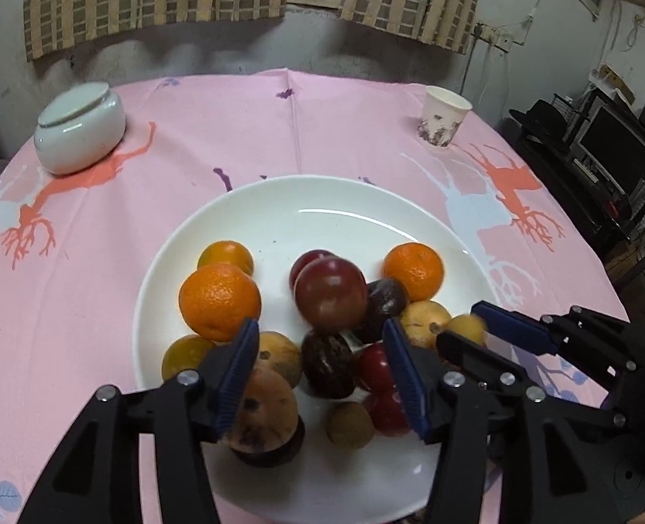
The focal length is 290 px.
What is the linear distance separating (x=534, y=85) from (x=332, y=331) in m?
1.520

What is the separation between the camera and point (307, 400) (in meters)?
0.164

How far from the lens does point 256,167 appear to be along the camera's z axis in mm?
289

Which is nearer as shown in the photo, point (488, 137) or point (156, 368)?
point (156, 368)

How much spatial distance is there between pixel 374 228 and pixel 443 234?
0.062 metres

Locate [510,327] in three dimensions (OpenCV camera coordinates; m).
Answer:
(0.106, 0.038, 0.137)

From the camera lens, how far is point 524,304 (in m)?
0.239

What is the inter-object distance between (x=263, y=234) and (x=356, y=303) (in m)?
0.111

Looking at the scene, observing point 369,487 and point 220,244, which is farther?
point 220,244

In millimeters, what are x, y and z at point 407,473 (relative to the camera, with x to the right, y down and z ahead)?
(52, 130, 137)

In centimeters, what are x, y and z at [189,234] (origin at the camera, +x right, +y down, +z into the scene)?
(-9.5, -1.9, 19.0)

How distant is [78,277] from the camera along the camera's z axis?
0.178 metres

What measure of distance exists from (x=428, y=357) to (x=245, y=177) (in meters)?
0.249

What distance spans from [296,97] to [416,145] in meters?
0.195

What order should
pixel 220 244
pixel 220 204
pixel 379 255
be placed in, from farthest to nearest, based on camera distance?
pixel 379 255 > pixel 220 204 > pixel 220 244

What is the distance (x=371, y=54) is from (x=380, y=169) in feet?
2.593

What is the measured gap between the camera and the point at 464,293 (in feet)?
0.714

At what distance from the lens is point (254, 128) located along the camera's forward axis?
332 mm

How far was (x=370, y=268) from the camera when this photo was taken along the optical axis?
0.230 metres

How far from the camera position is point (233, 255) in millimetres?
177

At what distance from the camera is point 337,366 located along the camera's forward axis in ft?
0.476

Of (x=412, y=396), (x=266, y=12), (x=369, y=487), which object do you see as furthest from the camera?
(x=266, y=12)

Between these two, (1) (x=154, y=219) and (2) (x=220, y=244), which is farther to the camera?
(1) (x=154, y=219)
